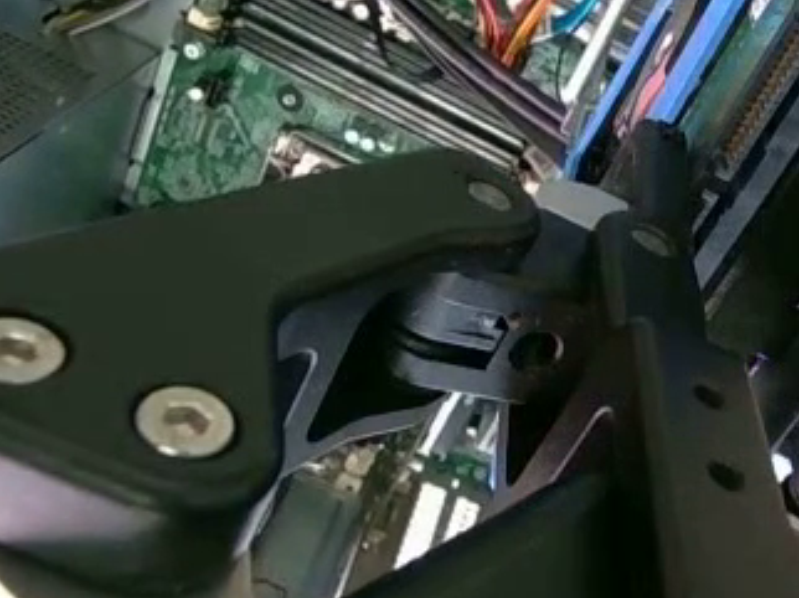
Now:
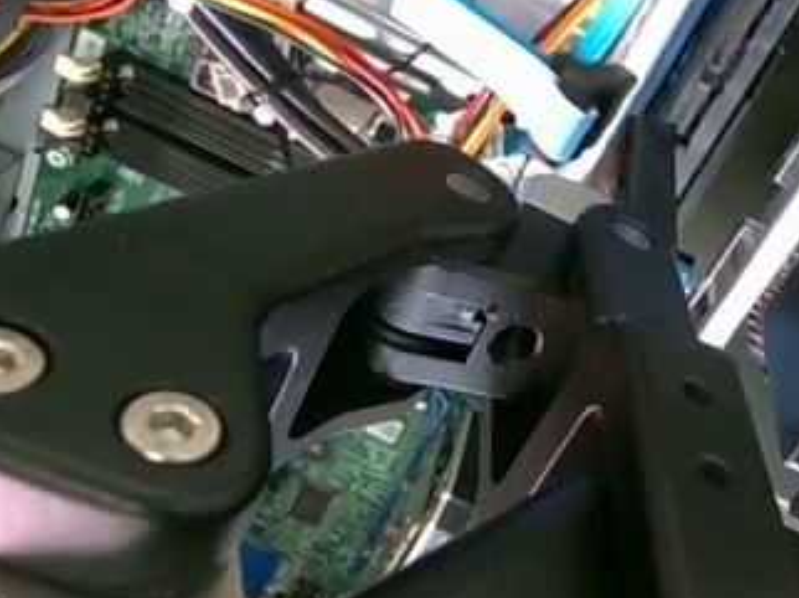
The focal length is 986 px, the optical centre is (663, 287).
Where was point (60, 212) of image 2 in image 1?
[194, 93]
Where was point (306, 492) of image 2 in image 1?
hidden
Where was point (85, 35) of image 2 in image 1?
out of view
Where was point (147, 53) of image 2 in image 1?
out of view
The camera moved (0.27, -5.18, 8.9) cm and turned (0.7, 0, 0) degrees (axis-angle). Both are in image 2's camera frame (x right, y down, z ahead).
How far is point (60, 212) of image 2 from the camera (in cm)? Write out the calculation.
In image 1: (194, 93)
Lens distortion: small
Corrected for the turn = (194, 93) rotated by (-0.7, 0, 0) degrees = (195, 105)
Parallax in x = 195 - 60 = 135 px
Pixels from centre = 195 - 663 = -468 px
Depth = (focal length * move right - pixels from centre * move ahead) / parallax = (986 * 0.27 - (-468) * 8.9) / 135 = (266.22 - (-4165.2)) / 135 = 4431.42 / 135 = 32.8 cm
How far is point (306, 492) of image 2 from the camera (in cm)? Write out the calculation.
In image 1: hidden, so can't triangulate
Depth by eye ≈ 40.1 cm
